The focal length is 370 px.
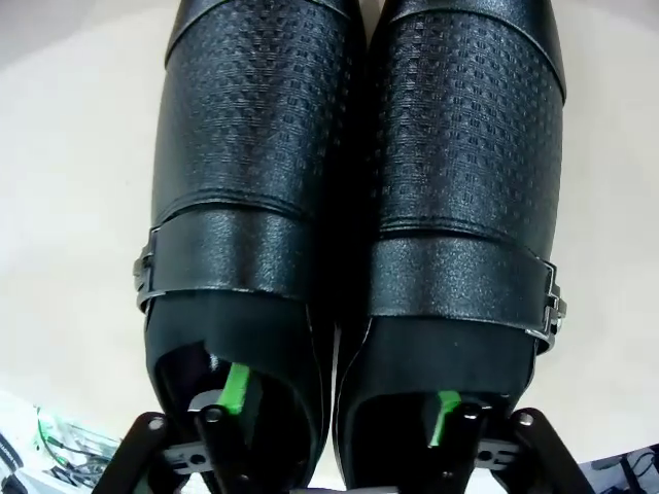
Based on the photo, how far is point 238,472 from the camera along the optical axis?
0.269ft

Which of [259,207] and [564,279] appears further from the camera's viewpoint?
[564,279]

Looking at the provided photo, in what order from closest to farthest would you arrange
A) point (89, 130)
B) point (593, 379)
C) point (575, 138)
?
point (575, 138) < point (89, 130) < point (593, 379)

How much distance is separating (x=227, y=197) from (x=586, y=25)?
169 mm

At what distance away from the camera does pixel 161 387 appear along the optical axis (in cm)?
10.0

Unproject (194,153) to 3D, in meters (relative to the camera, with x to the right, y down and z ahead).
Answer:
(-0.039, -0.029, 0.099)

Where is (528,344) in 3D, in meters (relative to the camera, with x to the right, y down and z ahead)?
(0.055, 0.025, 0.092)

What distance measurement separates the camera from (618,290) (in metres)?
0.167

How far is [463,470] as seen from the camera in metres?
0.079

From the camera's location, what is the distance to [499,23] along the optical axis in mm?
90

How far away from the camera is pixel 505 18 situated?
0.296 ft

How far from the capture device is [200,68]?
0.320ft

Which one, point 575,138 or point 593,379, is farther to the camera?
point 593,379

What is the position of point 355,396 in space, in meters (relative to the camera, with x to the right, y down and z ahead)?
(0.007, 0.039, 0.097)

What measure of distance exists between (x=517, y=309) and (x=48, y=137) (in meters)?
0.239

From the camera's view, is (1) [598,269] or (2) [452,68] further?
(1) [598,269]

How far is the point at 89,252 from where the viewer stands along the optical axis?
192 millimetres

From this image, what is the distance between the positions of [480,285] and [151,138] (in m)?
0.158

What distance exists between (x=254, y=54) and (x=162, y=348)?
88 mm

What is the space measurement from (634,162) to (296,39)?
0.168 meters

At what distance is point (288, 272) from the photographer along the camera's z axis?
3.77 inches

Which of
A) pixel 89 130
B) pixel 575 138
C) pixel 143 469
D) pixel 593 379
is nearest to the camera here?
pixel 143 469

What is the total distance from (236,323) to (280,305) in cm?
1.2
